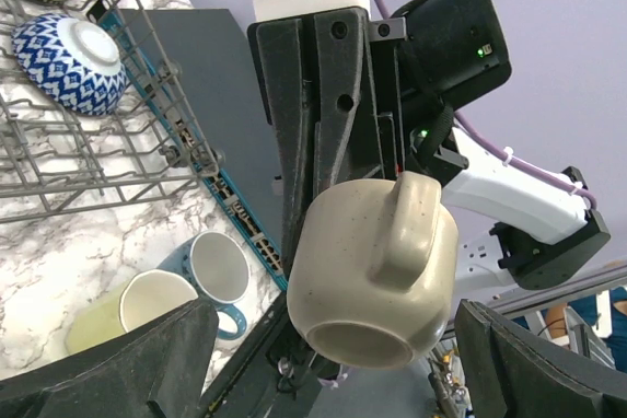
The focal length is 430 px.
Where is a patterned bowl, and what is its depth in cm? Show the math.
Position in the image: (67, 54)
Edge pixels: (46, 91), (97, 27)
Span in pixels = sqrt((97 - 46)^2 + (91 - 27)^2) = 82 px
True span: about 9.2 cm
Depth = focal length * true span / span in pixels = 430 * 9.2 / 82 = 48.2 cm
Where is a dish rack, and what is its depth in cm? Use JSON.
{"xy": [67, 163], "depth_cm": 46.3}
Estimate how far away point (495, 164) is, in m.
0.387
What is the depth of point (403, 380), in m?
0.918
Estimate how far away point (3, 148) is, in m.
0.414
